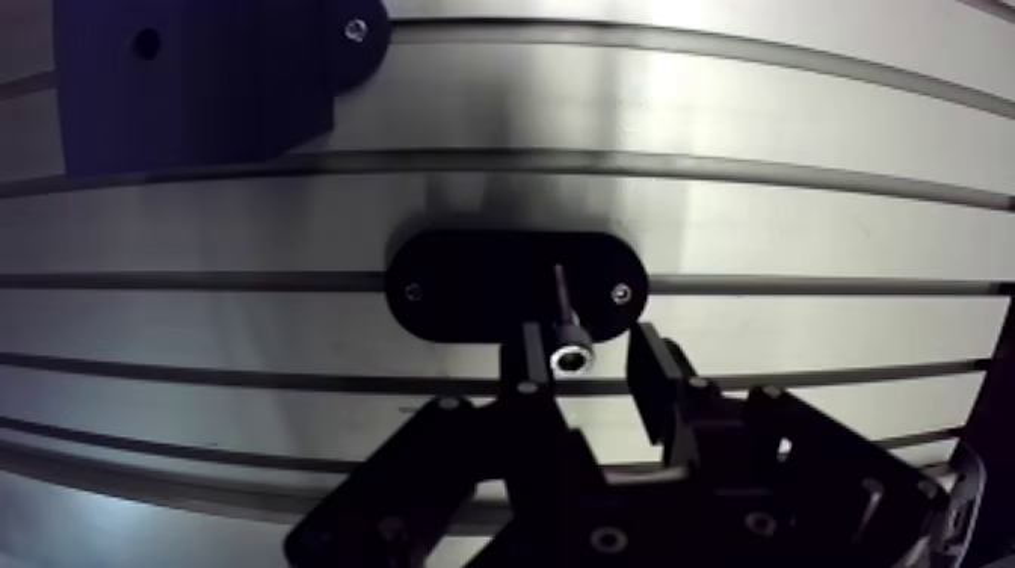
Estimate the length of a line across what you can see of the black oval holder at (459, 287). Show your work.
Real size: about 10.4 cm
Edge pixels: (384, 285), (648, 285)
Size in the image = 648 - 384 = 264 px
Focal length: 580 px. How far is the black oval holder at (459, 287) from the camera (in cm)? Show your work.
Depth = focal length * real size / size in the image = 580 * 10.4 / 264 = 22.8 cm
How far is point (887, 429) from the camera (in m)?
0.27
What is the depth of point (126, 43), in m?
0.13
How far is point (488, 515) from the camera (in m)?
0.28
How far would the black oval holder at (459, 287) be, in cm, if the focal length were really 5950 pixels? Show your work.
Depth = focal length * real size / size in the image = 5950 * 10.4 / 264 = 234.4 cm
